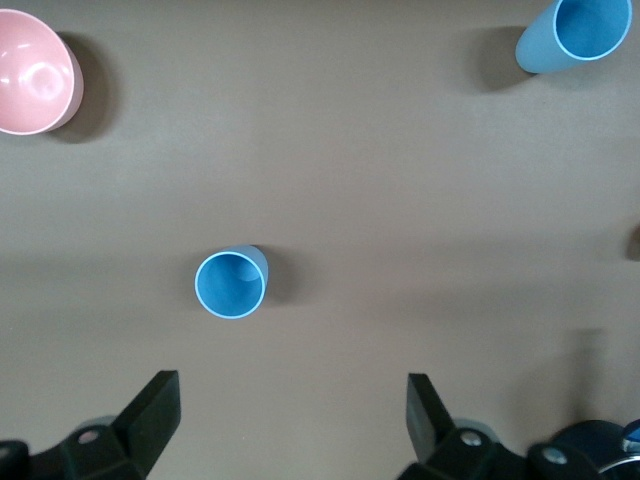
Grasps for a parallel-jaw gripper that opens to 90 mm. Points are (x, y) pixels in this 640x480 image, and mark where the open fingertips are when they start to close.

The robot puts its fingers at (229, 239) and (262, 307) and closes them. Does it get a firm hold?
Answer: Yes

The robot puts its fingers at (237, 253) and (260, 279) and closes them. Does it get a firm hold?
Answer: No

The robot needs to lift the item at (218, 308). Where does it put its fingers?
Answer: [[219, 244], [272, 285]]

